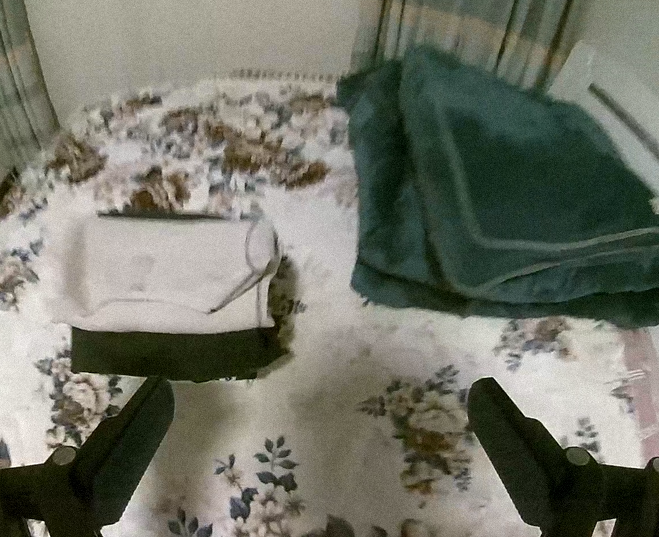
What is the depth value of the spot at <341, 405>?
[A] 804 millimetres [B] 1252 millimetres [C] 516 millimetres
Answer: [C] 516 millimetres
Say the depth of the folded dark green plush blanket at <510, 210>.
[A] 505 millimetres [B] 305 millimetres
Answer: [A] 505 millimetres
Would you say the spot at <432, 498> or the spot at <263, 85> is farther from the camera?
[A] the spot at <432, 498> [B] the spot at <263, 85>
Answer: [B] the spot at <263, 85>
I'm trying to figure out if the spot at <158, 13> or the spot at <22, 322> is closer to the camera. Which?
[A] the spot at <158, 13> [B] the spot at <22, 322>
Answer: [B] the spot at <22, 322>
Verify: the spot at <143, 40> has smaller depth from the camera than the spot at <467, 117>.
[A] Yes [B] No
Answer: [B] No
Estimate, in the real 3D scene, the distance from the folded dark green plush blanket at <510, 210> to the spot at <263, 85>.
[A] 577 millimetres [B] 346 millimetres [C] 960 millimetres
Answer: [C] 960 millimetres
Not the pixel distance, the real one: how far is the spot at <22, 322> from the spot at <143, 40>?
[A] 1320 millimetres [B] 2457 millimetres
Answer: [A] 1320 millimetres
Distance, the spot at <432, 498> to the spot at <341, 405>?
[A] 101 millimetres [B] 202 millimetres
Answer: [B] 202 millimetres
